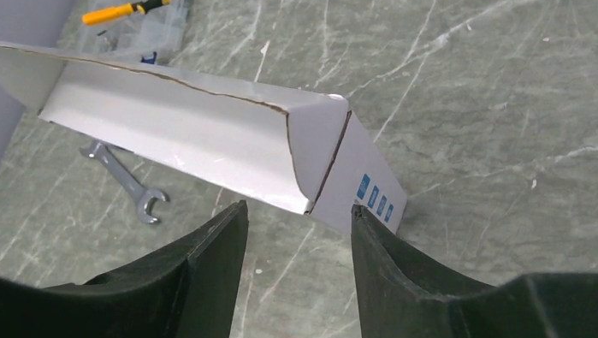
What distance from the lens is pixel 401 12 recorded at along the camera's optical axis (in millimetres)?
443

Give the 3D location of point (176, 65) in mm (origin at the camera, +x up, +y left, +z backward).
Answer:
(161, 190, -580)

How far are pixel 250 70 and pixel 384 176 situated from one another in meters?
0.313

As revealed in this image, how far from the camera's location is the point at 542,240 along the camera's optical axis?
1.035 ft

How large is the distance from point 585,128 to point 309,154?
0.983 feet

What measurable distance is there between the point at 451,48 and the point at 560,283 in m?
0.424

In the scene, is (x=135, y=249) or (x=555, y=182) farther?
(x=135, y=249)

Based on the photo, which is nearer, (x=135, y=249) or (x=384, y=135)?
(x=384, y=135)

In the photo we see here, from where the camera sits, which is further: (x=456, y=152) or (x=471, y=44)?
(x=471, y=44)

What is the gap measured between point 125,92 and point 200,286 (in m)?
0.226

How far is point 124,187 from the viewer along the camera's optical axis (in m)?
0.541

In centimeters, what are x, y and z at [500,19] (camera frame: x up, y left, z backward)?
(16.2, -21.9, -39.0)

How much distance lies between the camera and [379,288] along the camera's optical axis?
0.084 metres

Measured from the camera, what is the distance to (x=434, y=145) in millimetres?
379

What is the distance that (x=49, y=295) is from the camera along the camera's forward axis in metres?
0.043

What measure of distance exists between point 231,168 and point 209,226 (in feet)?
0.320

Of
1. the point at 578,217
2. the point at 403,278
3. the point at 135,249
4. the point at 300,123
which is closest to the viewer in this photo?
the point at 403,278

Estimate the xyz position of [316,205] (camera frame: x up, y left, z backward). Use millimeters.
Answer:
(-19, -9, -192)

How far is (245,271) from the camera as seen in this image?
0.424 m

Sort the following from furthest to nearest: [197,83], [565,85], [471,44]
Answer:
[471,44], [565,85], [197,83]

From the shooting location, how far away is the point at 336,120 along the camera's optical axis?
18.6cm

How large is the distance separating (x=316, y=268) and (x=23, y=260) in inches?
19.13

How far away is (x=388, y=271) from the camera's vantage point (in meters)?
0.080
